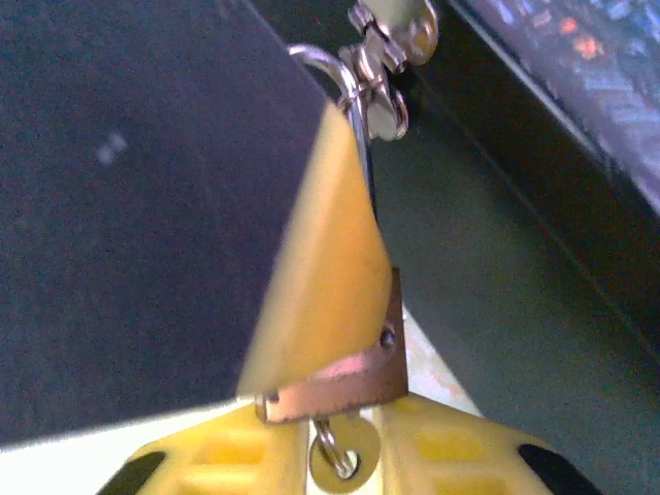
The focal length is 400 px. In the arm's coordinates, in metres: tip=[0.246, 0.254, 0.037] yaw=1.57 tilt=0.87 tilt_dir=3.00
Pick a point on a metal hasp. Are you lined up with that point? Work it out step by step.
Metal hasp: at (369, 376)
Spot straight below the gripper: (340, 405)
Offset right in the image ≈ 0.001 m
Offset up in the image ≈ 0.003 m
Image right, in the arm's axes = (cos(yaw), sin(yaw)) = (cos(1.57), sin(1.57)) = (0.001, 1.000)
Image up, in the arm's axes = (-sin(yaw), cos(yaw)) = (-1.000, 0.001)
Move = offset right × image right + offset up × image up = 0.001 × (0.001, 1.000) + 0.003 × (-1.000, 0.001) = (-0.003, 0.001) m
New position = tip + move = (0.246, 0.254) + (-0.003, 0.001) = (0.243, 0.255) m
Length of the move = √((-0.003)² + 0.001²) = 0.003 m
Lined up (within 0.02 m)? 0.003 < 0.02, so yes
